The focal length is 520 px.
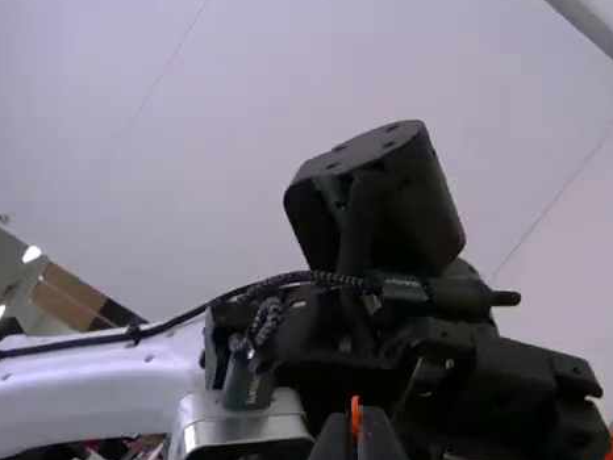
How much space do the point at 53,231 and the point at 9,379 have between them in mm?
568

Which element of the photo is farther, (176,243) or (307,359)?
(176,243)

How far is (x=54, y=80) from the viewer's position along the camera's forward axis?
0.77 m

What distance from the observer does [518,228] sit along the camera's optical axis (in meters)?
0.80

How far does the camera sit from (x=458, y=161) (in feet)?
2.56

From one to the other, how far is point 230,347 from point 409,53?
0.68 m

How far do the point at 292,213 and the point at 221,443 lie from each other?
4.18 inches

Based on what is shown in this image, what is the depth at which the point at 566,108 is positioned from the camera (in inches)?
30.01

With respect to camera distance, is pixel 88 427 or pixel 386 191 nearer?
pixel 386 191

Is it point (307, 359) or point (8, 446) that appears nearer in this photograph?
point (307, 359)

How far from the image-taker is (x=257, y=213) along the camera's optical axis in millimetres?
804

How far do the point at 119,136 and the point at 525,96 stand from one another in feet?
1.99

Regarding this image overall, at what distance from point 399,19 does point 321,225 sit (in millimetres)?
613

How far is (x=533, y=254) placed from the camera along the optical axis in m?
0.75

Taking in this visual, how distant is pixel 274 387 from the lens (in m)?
0.16

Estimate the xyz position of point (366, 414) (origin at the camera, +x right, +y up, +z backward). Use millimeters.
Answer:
(10, -32, -86)

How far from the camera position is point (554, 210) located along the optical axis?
774 mm

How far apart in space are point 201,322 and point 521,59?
0.67m

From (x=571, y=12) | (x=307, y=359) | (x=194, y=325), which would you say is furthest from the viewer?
(x=571, y=12)

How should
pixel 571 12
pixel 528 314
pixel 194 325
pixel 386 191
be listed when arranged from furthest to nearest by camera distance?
pixel 571 12
pixel 528 314
pixel 194 325
pixel 386 191

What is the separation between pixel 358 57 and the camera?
29.71 inches

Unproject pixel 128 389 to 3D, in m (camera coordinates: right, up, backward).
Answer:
(-0.095, -0.086, -0.281)

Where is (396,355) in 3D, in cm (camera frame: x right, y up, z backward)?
(3.1, -4.3, -17.3)
